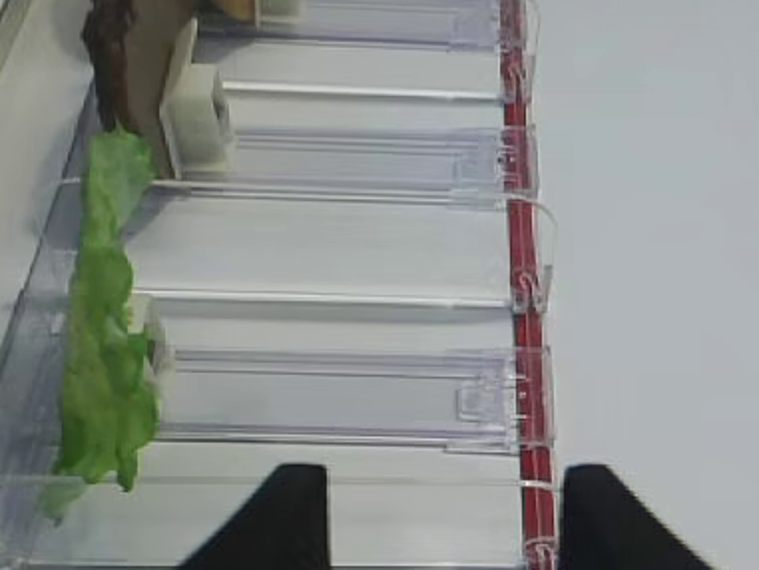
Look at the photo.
[request] With respect to the gripper, is the red strip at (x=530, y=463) located on the left or on the right?
[reply] right
[request] Teleop check — nudging the hand 30 cm forward, would it still be short of the red strip? Yes or no?
[reply] no
